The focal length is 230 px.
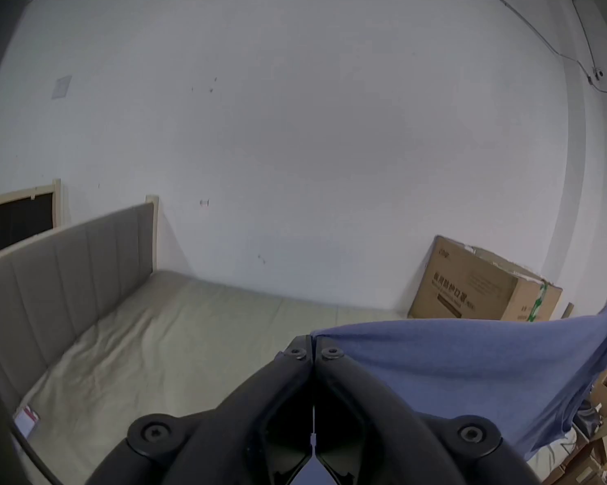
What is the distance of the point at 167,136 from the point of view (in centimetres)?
93.7

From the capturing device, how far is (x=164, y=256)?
110.6 cm

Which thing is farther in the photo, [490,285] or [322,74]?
[322,74]

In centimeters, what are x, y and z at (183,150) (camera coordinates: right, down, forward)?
(-58.4, -43.8, 96.7)

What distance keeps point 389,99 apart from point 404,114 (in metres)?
0.105

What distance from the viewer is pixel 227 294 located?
3.490ft

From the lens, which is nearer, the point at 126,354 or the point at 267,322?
the point at 126,354

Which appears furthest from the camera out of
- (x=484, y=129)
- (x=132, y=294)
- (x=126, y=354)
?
(x=484, y=129)

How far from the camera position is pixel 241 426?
0.049 m

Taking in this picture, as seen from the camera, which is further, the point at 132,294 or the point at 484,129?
the point at 484,129

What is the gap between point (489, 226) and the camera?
1.168 meters

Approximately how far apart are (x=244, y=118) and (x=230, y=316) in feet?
2.875

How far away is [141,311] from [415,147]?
1448 mm

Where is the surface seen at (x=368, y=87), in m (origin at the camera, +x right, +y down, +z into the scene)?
(0.305, -0.746, 0.924)

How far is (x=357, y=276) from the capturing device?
1207mm

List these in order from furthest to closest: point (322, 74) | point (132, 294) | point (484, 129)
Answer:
point (484, 129), point (322, 74), point (132, 294)

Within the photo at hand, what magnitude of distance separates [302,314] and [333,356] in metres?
1.013

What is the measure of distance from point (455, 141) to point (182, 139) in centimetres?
141.5

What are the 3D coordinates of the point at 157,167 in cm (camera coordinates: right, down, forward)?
(-73.4, -37.0, 97.6)

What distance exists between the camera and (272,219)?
1.094 m

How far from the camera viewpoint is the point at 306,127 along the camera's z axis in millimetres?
975

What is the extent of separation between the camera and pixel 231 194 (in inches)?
41.21

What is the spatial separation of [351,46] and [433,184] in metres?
0.836
